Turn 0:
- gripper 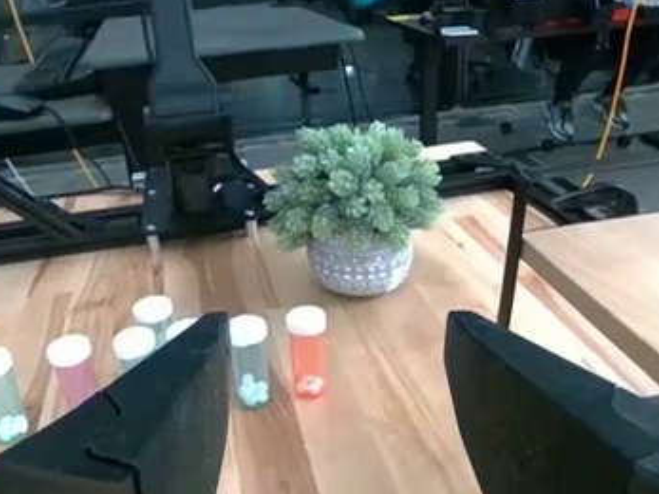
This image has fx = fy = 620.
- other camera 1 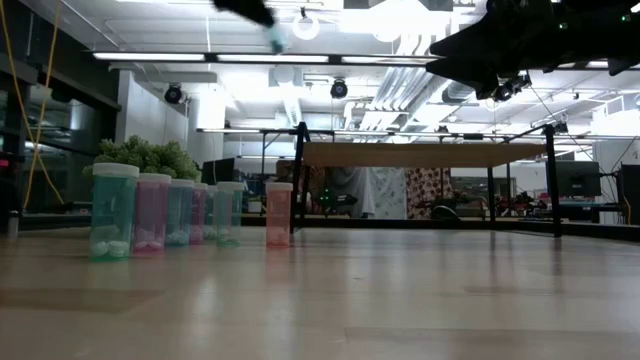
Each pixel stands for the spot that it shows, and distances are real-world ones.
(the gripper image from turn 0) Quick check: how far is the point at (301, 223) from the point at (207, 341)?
410 mm
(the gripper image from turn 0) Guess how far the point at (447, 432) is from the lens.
397 mm
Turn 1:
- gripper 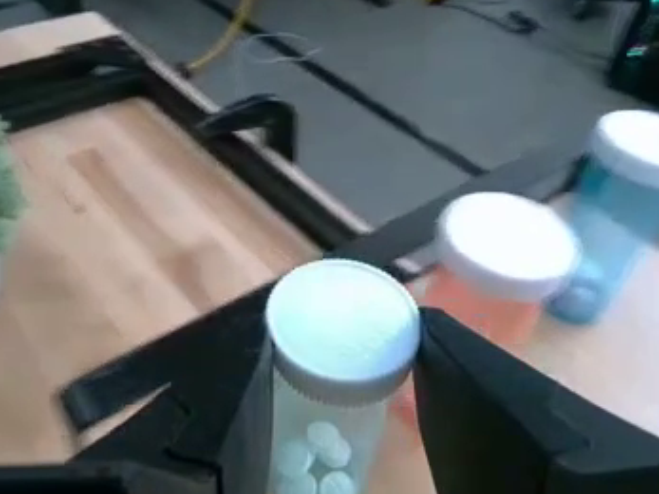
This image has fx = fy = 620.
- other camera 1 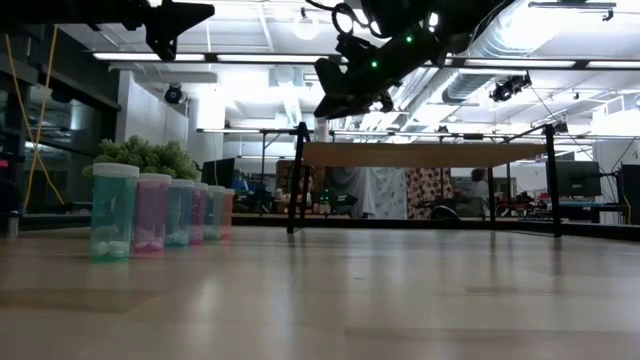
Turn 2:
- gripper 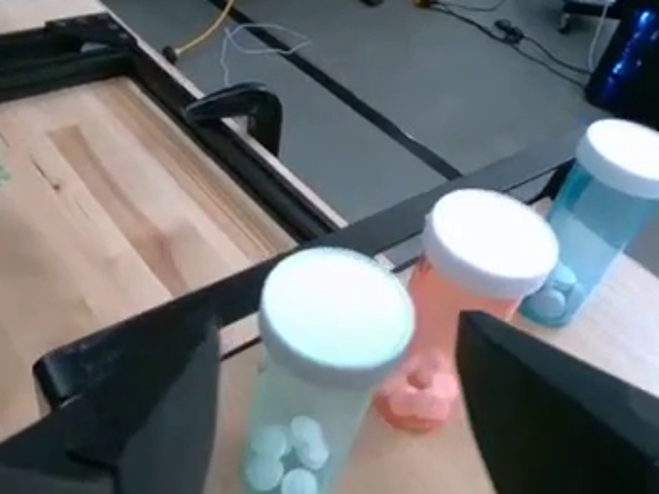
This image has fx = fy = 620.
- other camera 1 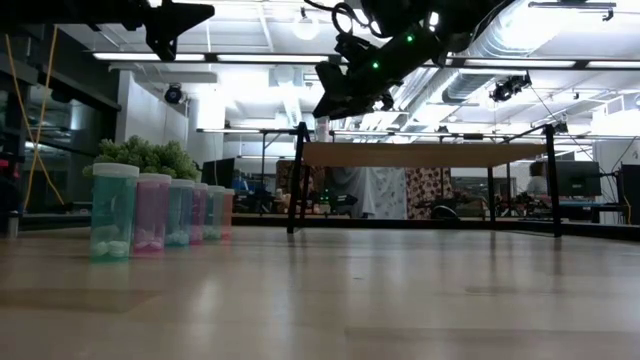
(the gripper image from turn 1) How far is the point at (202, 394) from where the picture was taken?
73 mm
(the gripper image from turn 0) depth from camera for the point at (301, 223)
499 mm
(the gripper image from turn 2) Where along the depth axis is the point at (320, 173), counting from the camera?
1835 mm
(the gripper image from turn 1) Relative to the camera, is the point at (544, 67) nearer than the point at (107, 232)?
No
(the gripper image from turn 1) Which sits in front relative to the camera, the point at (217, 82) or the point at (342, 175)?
The point at (342, 175)
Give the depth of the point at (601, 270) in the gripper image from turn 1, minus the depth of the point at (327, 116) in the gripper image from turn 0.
-3633 mm
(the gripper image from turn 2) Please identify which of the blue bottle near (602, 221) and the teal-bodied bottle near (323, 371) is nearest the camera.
The teal-bodied bottle
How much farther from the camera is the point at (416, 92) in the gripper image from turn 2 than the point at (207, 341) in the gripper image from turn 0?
2225 mm
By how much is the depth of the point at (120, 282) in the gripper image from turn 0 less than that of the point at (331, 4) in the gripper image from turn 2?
2171 mm
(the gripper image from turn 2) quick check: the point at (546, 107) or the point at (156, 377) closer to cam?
The point at (156, 377)
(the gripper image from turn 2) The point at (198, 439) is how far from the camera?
88 mm
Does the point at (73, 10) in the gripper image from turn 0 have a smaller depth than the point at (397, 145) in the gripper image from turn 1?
No
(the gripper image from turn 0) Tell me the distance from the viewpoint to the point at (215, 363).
88 mm
